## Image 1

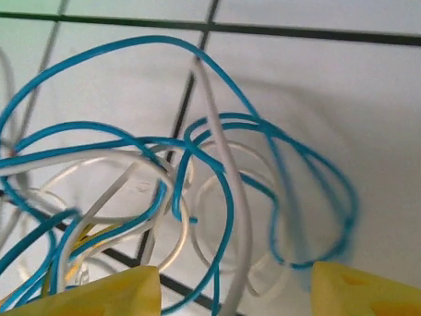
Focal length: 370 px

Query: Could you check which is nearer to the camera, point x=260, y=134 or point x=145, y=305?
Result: Point x=145, y=305.
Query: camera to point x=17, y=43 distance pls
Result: 21.6 cm.
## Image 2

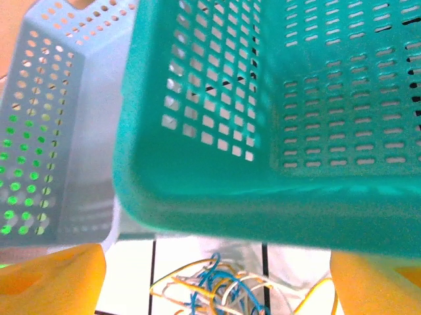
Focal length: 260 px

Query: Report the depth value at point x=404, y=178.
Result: 14.2 cm.
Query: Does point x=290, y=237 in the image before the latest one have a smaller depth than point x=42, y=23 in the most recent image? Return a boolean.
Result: True
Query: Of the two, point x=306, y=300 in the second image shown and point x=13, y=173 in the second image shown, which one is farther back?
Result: Point x=13, y=173 in the second image shown.
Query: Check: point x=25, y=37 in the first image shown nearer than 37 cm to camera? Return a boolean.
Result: True
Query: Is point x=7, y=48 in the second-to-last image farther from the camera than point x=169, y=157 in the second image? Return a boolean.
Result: True
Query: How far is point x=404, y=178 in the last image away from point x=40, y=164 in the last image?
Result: 34.2 cm.
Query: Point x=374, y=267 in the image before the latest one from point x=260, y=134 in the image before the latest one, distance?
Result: 5.5 cm.
